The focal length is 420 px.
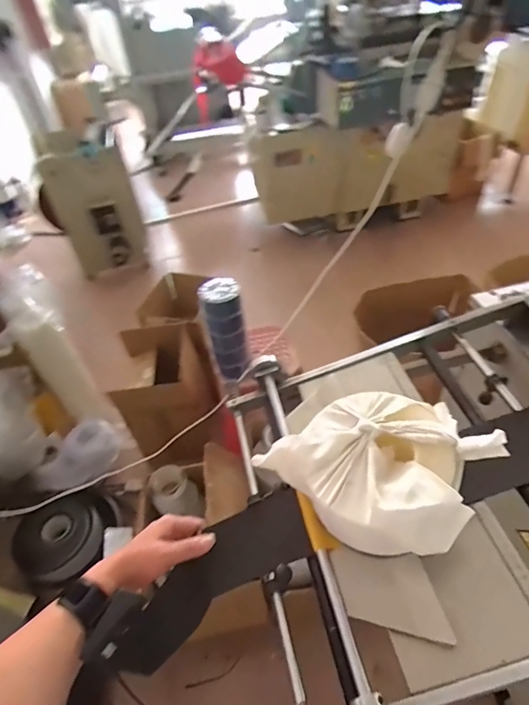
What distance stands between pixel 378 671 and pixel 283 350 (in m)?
1.106

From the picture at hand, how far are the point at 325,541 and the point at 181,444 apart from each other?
1216 millimetres

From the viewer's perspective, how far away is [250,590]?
113.1 centimetres

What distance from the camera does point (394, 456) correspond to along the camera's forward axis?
0.444m

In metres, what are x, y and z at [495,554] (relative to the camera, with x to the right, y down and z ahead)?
(0.235, 0.206, 0.428)

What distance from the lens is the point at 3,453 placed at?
4.619ft

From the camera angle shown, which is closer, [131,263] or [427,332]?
[427,332]

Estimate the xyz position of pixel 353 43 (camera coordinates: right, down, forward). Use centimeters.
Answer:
(38.5, -133.3, 182.1)

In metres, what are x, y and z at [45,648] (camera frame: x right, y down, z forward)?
(-0.217, 0.293, 0.418)

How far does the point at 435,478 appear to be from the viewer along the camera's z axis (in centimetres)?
39.5

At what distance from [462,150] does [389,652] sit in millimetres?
2497

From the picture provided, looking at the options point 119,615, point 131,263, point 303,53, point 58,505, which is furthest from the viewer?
point 131,263

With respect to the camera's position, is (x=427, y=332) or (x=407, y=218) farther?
(x=407, y=218)

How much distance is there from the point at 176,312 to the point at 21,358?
2.018ft

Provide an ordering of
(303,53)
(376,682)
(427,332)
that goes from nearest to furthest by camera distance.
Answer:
(376,682) → (427,332) → (303,53)

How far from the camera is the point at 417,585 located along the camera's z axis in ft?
1.396

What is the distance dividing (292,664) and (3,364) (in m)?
1.604

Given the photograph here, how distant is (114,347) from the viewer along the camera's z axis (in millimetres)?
1502

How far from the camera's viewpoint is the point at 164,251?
2584 millimetres

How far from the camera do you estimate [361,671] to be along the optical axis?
0.374m

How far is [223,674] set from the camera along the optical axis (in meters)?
1.159

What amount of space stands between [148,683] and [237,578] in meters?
0.907

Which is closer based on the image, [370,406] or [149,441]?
[370,406]
